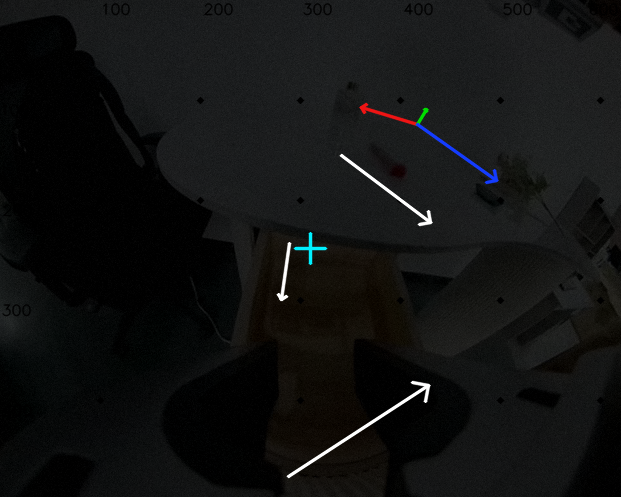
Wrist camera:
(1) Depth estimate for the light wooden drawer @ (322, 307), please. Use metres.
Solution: 0.352
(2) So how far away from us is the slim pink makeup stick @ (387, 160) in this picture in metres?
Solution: 0.234
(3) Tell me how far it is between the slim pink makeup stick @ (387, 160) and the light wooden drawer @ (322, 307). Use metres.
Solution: 0.265
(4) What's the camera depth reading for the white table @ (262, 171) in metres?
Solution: 0.175
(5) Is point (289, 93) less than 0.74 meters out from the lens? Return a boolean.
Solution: True
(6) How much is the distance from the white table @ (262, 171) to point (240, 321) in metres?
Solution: 0.164
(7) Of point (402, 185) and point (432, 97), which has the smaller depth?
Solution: point (402, 185)
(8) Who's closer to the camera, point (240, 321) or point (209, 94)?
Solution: point (240, 321)
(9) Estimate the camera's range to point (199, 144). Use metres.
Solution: 0.208
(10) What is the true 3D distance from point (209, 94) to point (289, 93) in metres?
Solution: 0.276
